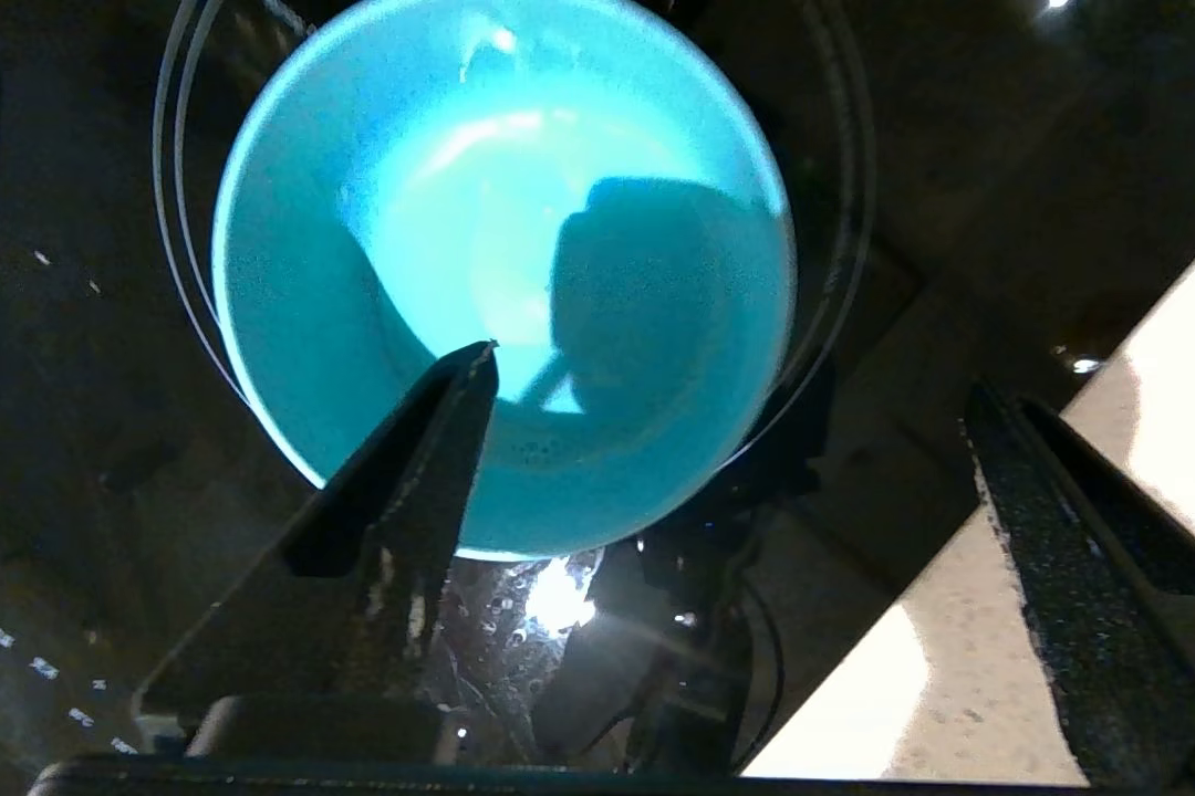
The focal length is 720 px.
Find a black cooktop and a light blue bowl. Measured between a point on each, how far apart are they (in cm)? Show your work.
Black cooktop: at (1028, 145), depth ≈ 19.2 cm
Light blue bowl: at (501, 175), depth ≈ 18.0 cm
Gap in the image plane ≈ 13.9 cm
Depth gap = 19.2 − 18.0 = 1.2 cm
Distance = √(gap in the image plane² + depth gap²) = √(13.9² + 1.2²) = 14.0 cm
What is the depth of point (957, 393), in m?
0.200
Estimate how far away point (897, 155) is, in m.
0.192
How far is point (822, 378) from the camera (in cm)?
19.8
